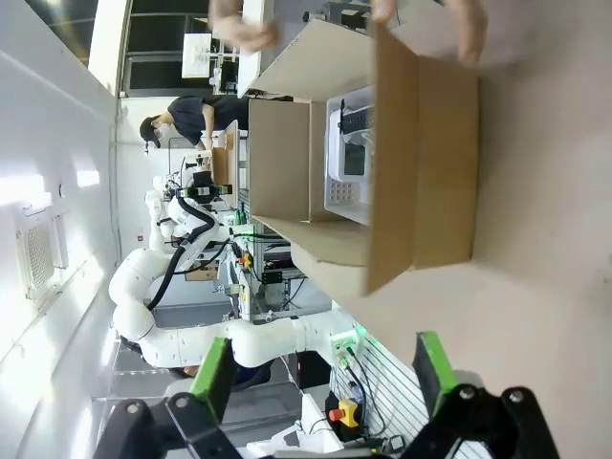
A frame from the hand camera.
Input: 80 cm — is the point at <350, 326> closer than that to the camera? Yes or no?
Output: No.
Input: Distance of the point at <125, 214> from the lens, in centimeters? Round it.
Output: Approx. 523 cm.
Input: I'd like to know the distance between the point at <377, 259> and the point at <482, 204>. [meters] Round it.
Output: Approx. 0.19 m.
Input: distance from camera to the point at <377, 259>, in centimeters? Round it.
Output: Approx. 31 cm.
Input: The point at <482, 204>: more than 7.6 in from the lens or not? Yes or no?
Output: Yes.
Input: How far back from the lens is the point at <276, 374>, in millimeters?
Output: Approx. 4351 mm.
